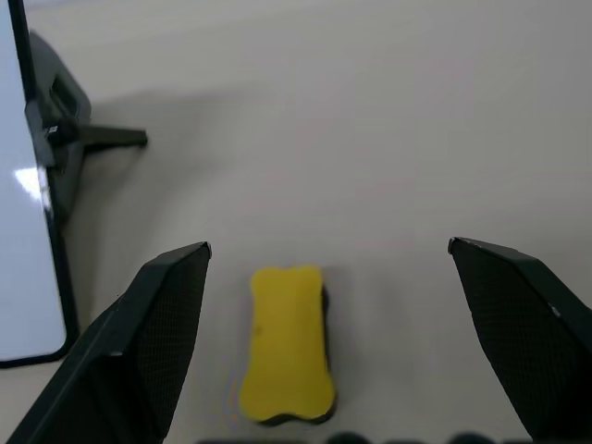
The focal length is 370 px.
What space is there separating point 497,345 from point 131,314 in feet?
0.251

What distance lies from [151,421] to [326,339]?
4.51 inches

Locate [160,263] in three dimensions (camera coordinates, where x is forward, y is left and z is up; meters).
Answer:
(0.077, 0.028, -0.009)

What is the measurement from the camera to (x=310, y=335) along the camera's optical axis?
0.159 m

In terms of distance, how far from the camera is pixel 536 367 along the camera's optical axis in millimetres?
67

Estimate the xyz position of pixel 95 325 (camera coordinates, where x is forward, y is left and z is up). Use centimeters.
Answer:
(6.3, 3.4, -1.8)

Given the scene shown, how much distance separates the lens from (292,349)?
156 millimetres

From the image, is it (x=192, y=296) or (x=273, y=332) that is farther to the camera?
(x=273, y=332)

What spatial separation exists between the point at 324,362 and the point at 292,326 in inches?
0.80

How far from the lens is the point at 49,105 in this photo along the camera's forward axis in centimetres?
18.9

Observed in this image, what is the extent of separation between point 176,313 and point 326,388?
0.093 metres

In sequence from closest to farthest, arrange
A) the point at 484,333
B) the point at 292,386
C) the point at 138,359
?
the point at 138,359 < the point at 484,333 < the point at 292,386

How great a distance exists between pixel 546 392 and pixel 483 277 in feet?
0.091

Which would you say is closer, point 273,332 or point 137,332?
point 137,332

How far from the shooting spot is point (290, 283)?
17.3cm

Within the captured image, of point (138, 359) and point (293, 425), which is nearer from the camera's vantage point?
point (138, 359)

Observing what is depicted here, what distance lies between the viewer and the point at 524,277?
7.1cm

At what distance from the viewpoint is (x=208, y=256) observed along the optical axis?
0.104 meters

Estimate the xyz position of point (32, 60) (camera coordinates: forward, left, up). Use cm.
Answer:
(18.7, 13.4, 8.3)

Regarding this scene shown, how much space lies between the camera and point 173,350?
0.074 meters

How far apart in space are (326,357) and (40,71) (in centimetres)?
21.0

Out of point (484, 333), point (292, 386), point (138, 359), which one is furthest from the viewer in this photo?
point (292, 386)

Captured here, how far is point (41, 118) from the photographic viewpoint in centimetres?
17.9
